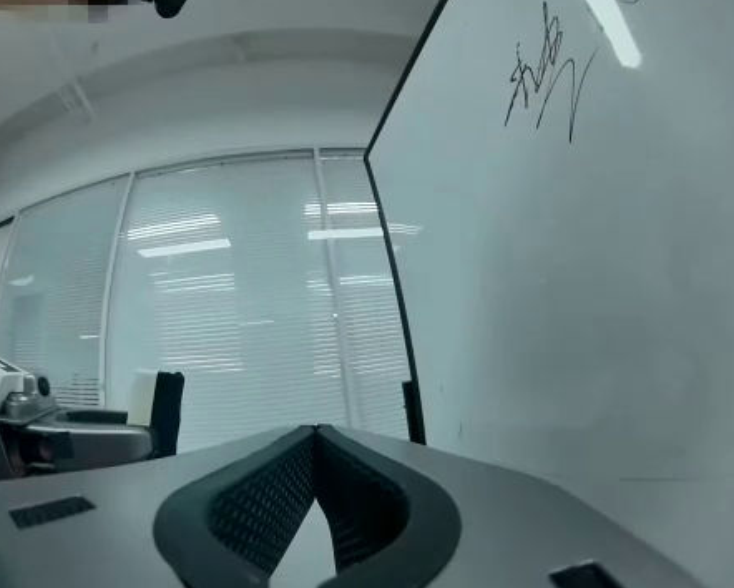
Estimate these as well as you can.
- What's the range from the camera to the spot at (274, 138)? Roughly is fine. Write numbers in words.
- one thousand two hundred five millimetres
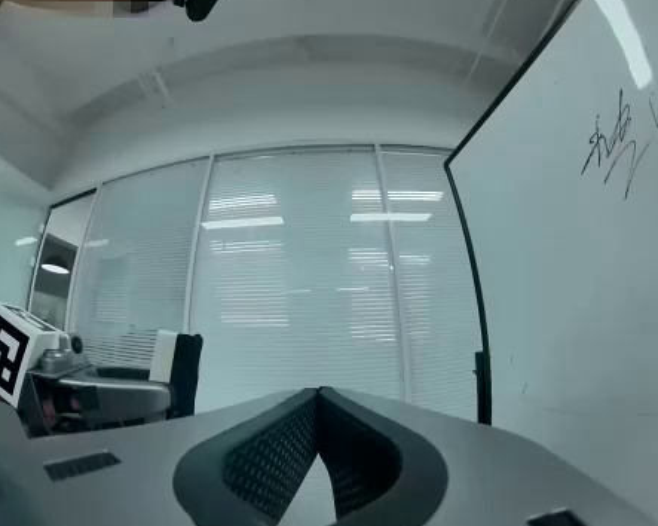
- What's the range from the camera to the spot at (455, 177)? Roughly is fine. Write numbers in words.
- six hundred six millimetres
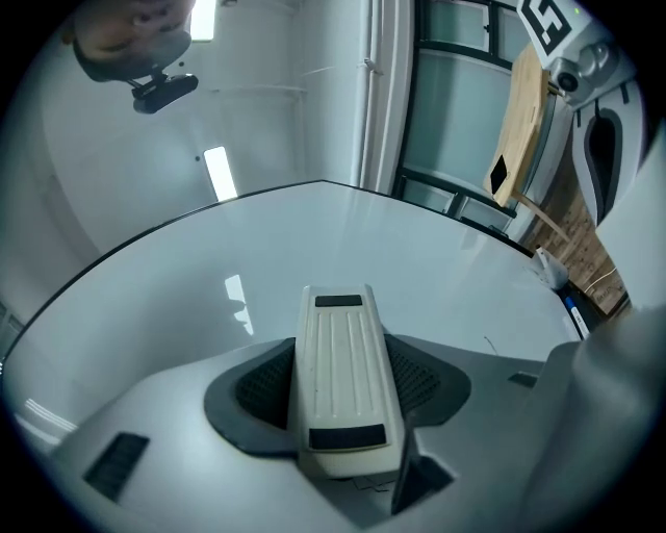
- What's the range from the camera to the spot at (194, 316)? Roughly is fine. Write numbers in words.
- one hundred nine millimetres
